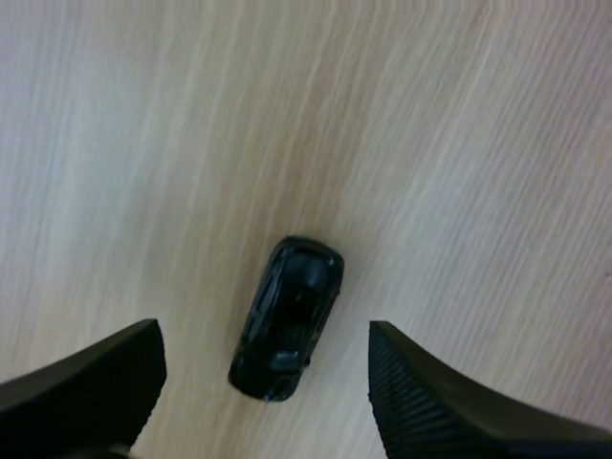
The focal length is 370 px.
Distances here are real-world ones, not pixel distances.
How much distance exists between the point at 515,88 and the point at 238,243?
0.12m

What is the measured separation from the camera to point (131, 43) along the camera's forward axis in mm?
129

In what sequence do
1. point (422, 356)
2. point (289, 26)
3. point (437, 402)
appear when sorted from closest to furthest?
point (437, 402), point (422, 356), point (289, 26)

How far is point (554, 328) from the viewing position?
158 mm

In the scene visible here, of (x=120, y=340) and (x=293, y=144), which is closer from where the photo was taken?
(x=120, y=340)

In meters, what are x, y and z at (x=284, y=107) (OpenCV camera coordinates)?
(-0.009, -0.046, 0.136)

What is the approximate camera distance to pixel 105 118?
13.5 cm

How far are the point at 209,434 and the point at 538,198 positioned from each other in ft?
0.56

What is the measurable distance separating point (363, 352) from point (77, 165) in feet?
0.45

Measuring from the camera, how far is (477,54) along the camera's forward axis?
0.13 metres

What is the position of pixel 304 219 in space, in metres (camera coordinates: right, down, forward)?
(-0.001, -0.005, 0.145)

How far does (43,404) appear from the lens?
0.07 metres

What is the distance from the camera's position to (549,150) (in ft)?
0.46

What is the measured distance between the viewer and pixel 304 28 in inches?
5.11

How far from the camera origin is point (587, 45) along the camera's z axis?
133mm

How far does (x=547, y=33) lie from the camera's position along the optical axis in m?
0.13

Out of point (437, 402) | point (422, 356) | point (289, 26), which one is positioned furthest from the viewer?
point (289, 26)

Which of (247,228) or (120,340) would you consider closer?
(120,340)

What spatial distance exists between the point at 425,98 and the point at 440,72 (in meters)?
0.01

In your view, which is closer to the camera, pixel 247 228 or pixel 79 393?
pixel 79 393

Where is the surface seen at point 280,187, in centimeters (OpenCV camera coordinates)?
(-1.1, -1.7, 14.2)

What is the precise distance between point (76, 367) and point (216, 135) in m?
0.09

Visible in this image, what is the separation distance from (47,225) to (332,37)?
0.13 metres
